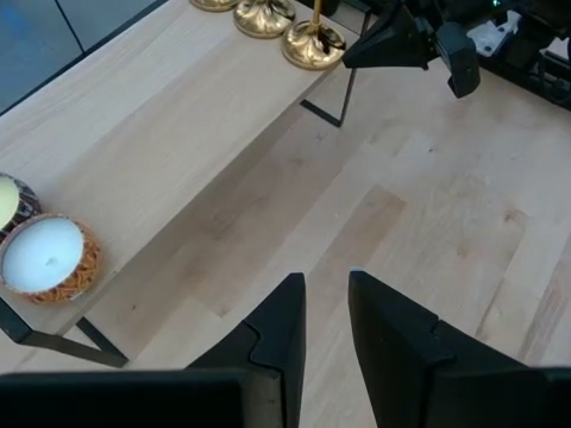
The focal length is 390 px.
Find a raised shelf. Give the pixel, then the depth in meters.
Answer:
(179, 131), 0.352 meters

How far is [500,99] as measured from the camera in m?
0.573

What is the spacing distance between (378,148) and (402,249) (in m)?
0.149

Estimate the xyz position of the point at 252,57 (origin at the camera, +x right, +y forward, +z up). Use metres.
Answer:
(-0.033, 0.395, 0.160)

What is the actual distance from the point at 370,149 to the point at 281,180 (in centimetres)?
13.2

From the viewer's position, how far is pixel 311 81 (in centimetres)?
38.2

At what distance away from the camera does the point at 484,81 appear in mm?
588

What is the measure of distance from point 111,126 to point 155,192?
0.084 m

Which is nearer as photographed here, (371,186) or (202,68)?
(202,68)

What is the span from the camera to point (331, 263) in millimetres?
454

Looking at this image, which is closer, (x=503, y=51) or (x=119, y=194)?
(x=119, y=194)

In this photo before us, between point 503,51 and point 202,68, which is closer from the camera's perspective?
point 202,68

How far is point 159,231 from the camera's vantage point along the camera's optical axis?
0.309m

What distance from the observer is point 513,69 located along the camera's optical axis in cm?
57.8

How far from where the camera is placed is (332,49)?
0.391 meters

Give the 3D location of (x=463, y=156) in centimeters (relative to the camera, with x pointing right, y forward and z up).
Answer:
(24.4, 52.5, 7.9)

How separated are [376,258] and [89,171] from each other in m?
0.317

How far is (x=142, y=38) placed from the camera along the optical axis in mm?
401
